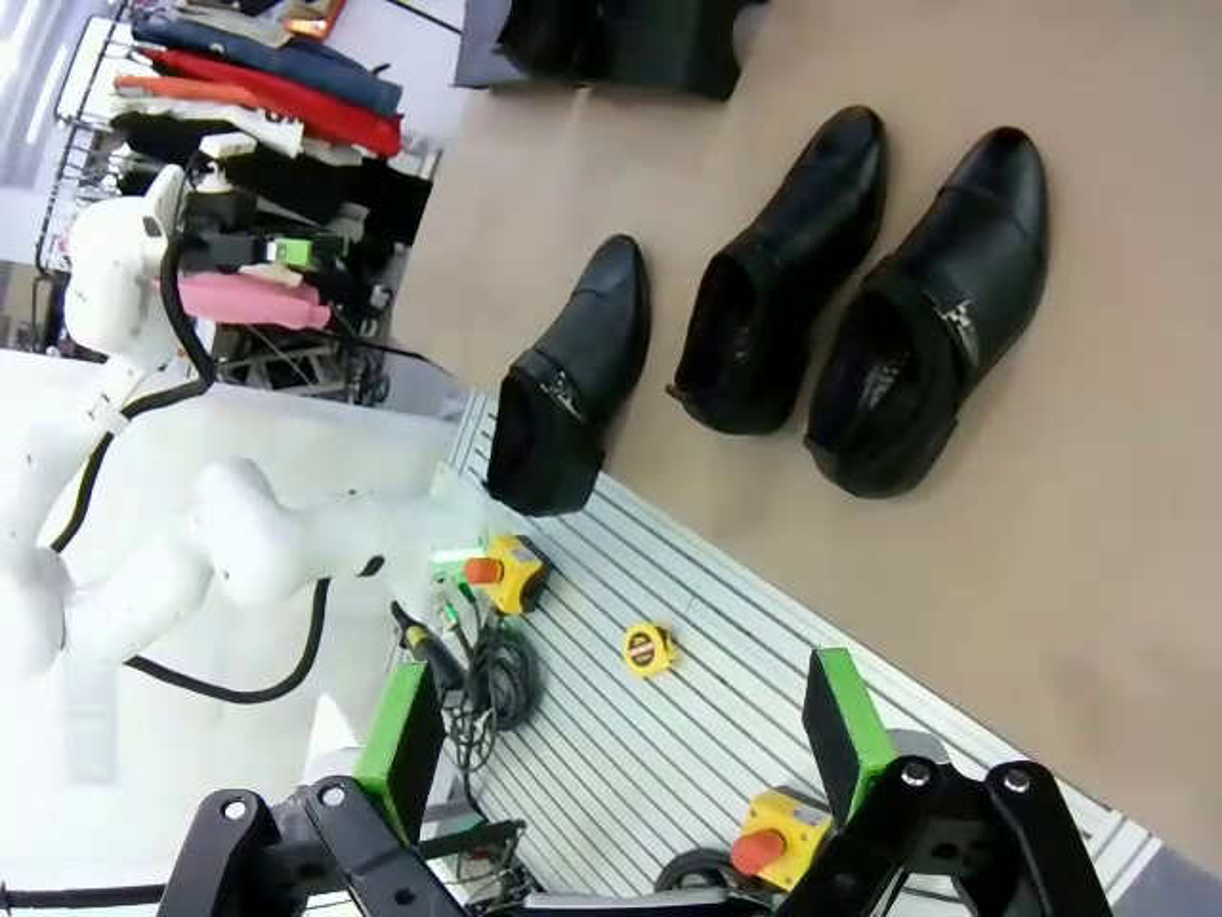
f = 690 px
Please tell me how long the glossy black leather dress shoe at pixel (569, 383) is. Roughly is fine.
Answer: 270 millimetres
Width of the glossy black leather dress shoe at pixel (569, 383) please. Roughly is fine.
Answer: 101 millimetres
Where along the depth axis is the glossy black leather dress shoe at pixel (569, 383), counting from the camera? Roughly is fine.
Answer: 604 millimetres
